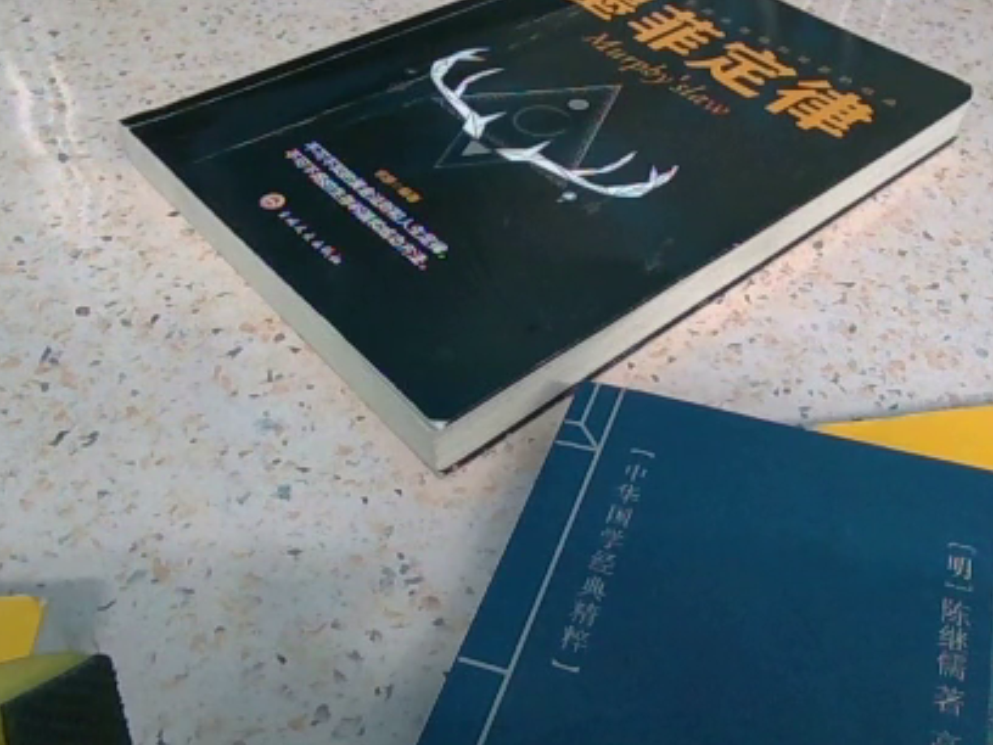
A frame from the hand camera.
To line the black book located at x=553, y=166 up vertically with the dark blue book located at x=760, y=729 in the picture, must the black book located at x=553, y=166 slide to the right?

yes

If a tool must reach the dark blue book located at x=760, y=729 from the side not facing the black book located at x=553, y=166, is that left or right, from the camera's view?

right

